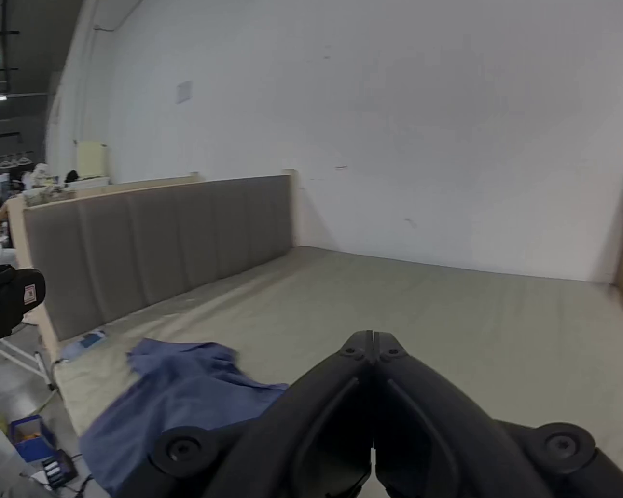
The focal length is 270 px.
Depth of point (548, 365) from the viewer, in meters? 0.406 m.
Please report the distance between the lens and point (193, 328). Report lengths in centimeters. 69.0 cm.
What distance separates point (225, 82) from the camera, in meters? 1.500 m.
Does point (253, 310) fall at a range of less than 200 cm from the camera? Yes.
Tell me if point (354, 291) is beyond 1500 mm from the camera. No.
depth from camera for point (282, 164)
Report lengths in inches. 55.3 in.
